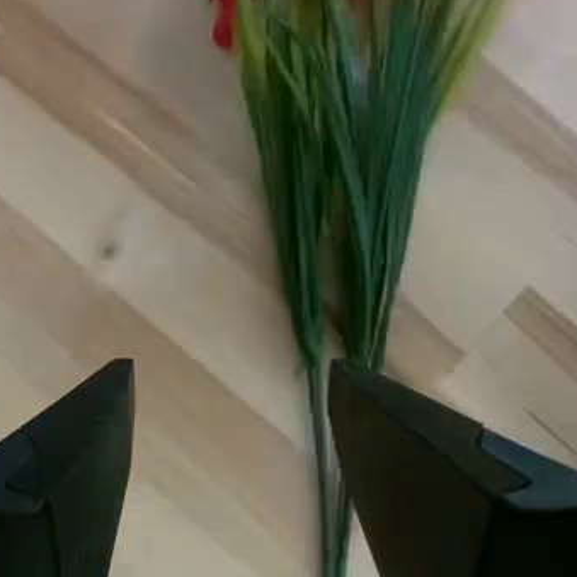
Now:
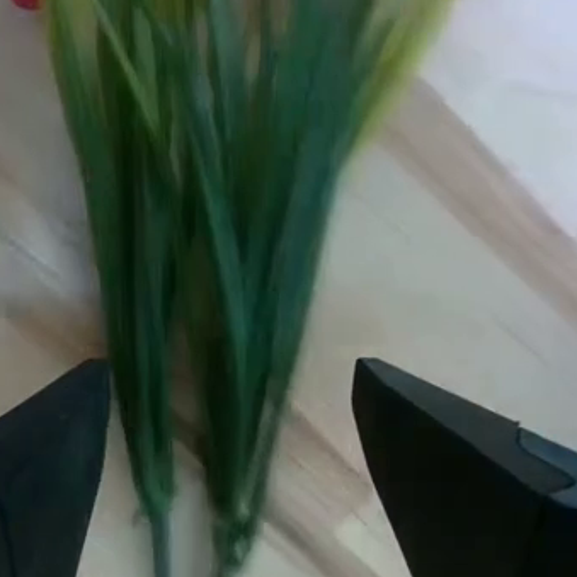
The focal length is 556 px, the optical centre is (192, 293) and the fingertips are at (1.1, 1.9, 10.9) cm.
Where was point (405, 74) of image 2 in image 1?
[472, 58]
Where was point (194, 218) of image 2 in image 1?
[333, 166]
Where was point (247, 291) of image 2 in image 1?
[372, 215]
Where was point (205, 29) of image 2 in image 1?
[334, 46]
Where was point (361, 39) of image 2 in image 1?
[440, 42]
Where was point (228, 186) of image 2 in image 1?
[354, 145]
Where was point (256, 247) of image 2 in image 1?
[376, 186]
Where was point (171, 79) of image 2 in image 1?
[314, 79]
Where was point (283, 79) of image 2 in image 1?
[387, 72]
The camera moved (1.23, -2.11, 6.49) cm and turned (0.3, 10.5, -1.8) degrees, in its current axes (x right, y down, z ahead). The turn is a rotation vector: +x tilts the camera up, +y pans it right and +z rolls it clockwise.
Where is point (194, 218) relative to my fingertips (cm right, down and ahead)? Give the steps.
Match in image 1: (333, 166)
Lens distortion: small
Corrected for the turn = (333, 166) rotated by (-0.3, -10.5, 1.8) degrees = (232, 176)
Disparity in y = 176 - 218 = -42 px
Pixels from centre = 176 - 293 = -117 px
Depth = (focal length * move down - pixels from centre * move ahead) / disparity = (556 * (-2.11) - (-117) * 6.49) / (-42) = (-1173.16 - (-759.33)) / (-42) = -413.83 / (-42) = 9.9 cm
Right of the camera = (x - centre x) * depth / focal length = (194 - 192) * 9.9 / 556 = 0.0 cm
Down from the camera = (y - centre y) * depth / focal length = (218 - 293) * 9.9 / 556 = -1.3 cm
Offset = (right, down, depth) - fingertips = (0.0, -1.3, 9.9) - (1.1, 1.9, 10.9) = (-1.1, -3.2, -1.0) cm
Is that point where the fingertips would close? no
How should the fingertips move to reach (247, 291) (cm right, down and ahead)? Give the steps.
Match in image 1: (372, 215)
Lens distortion: small
Corrected for the turn = (372, 215) rotated by (-0.3, -10.5, 1.8) degrees = (267, 225)
Disparity in y = 225 - 291 = -66 px
Pixels from centre = 225 - 293 = -68 px
Depth = (focal length * move down - pixels from centre * move ahead) / disparity = (556 * (-2.11) - (-68) * 6.49) / (-66) = (-1173.16 - (-441.32)) / (-66) = -731.84 / (-66) = 11.1 cm
Right of the camera = (x - centre x) * depth / focal length = (247 - 192) * 11.1 / 556 = 1.1 cm
Down from the camera = (y - centre y) * depth / focal length = (291 - 293) * 11.1 / 556 = 0.0 cm
Offset = (right, down, depth) - fingertips = (1.1, 0.0, 11.1) - (1.1, 1.9, 10.9) = (0.0, -1.9, 0.2) cm
Is that point where the fingertips would close? maybe
